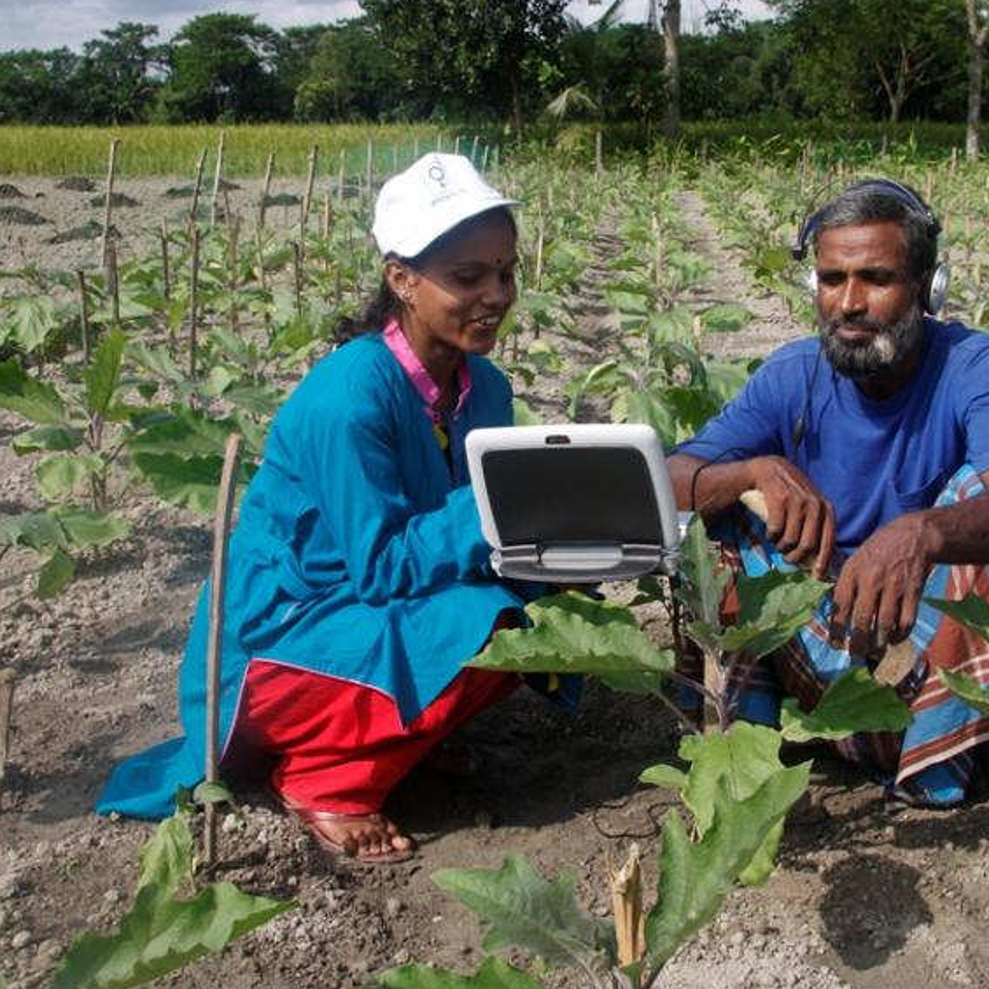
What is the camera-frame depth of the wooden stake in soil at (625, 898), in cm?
132.0
